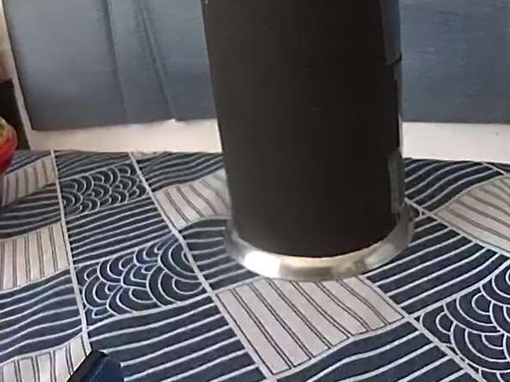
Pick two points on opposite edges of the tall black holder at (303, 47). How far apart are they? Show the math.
Real size ≈ 9.5 cm
Edges: (219, 130), (398, 116)
Size in the image = √((398 - 219)² + (130 - 116)²) = 180 px
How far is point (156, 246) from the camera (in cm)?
32.7
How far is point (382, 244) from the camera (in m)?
0.296
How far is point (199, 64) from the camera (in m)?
0.494
